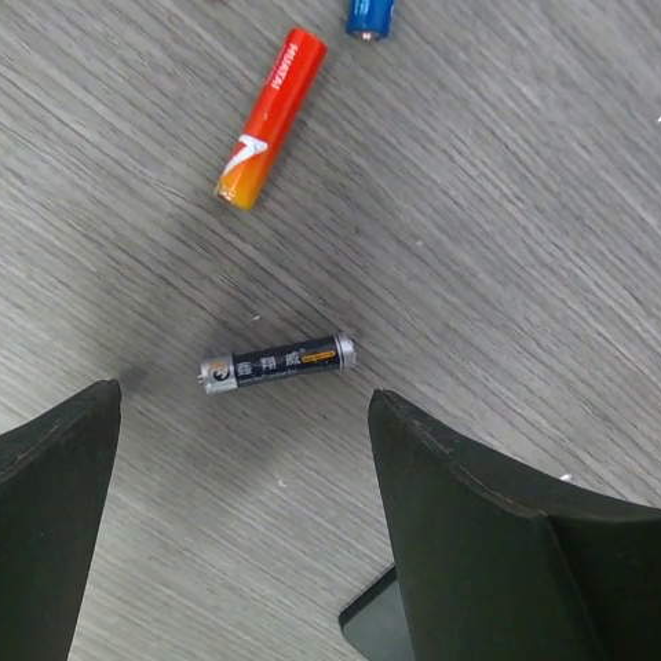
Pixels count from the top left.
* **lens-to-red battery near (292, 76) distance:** 4.9 inches.
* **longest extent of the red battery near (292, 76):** 1.7 inches.
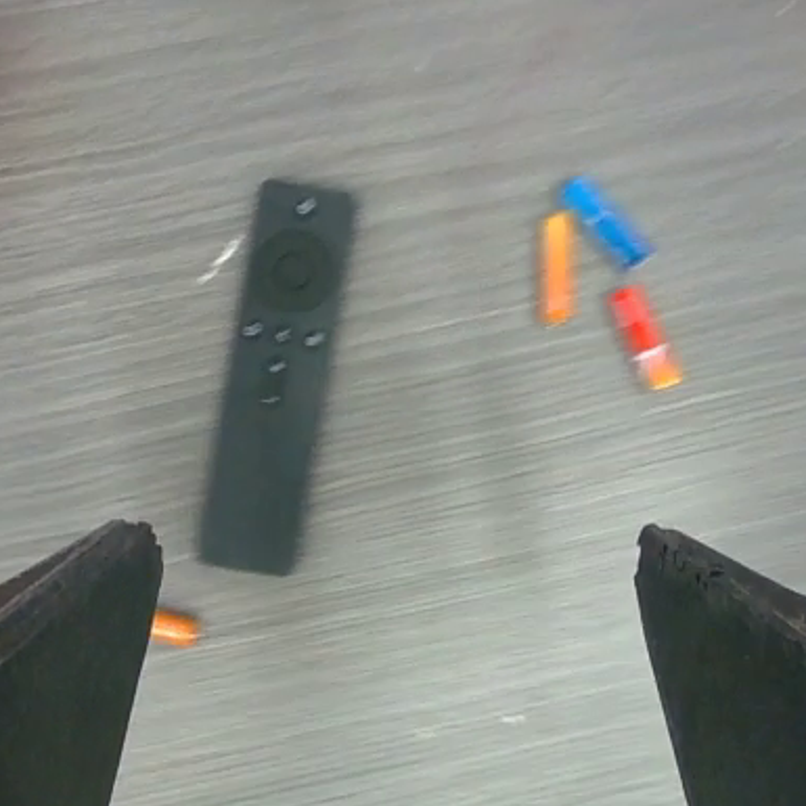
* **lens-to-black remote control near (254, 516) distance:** 12.2 inches.
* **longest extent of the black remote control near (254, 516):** 5.9 inches.
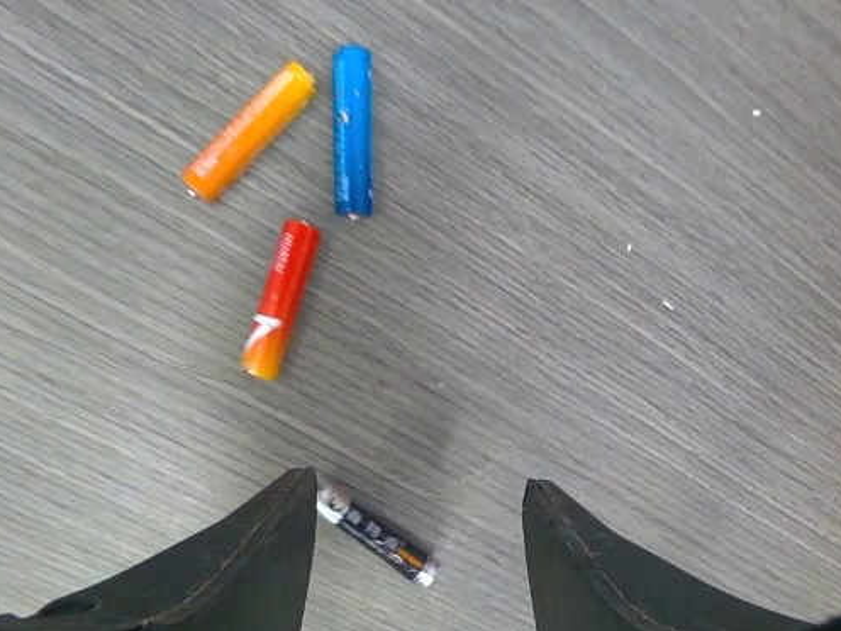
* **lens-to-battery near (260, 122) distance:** 6.6 inches.
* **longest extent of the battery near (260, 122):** 1.7 inches.
